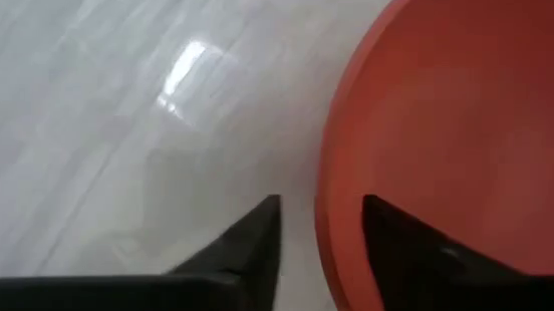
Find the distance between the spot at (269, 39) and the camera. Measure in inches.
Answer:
5.9 inches.
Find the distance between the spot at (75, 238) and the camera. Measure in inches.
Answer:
5.9 inches.
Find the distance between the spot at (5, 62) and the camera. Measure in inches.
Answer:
5.5 inches.
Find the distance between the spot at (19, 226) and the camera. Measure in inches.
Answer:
5.8 inches.
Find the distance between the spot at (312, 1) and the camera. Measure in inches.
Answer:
5.9 inches.
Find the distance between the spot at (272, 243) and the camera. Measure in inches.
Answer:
3.3 inches.
